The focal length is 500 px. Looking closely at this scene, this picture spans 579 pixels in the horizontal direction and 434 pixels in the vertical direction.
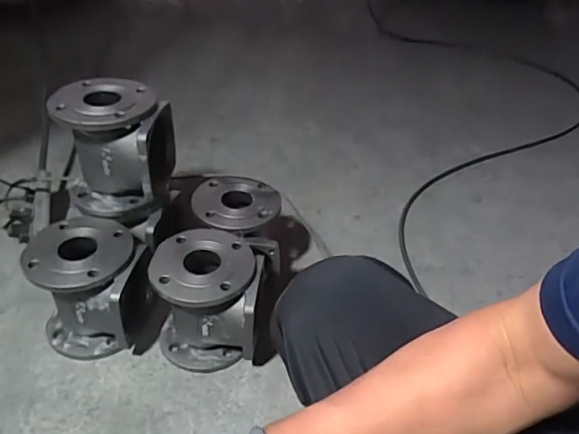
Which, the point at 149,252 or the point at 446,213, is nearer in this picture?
the point at 149,252

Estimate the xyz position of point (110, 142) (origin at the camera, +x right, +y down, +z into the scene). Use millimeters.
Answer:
(-285, -119, 809)

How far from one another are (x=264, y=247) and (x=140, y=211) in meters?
0.233

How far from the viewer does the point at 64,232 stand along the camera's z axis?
86.5 cm

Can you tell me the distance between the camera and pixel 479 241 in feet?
3.948

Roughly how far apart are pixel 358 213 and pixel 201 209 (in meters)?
0.461

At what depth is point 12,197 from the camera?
114.5 centimetres

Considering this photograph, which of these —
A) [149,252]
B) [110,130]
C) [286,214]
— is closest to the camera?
[110,130]

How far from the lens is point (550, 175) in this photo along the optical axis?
1.475 m

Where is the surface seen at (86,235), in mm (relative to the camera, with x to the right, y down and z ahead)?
(-348, 33, 867)

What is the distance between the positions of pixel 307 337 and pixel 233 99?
104.7cm

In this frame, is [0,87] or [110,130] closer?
[110,130]

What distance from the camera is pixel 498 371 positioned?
358mm

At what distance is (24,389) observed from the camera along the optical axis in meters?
0.857

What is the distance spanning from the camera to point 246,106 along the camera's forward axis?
141.4cm

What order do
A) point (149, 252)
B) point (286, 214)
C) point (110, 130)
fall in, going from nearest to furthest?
point (110, 130) → point (149, 252) → point (286, 214)

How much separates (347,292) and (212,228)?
47.8 centimetres

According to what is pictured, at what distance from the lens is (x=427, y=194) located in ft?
4.460

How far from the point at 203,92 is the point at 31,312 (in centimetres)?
69.9

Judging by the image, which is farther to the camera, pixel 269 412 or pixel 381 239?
pixel 381 239

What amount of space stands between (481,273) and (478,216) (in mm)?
210

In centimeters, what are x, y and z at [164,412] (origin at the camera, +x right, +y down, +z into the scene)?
(-20.7, 32.4, 83.2)

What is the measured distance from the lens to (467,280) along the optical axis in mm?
1115
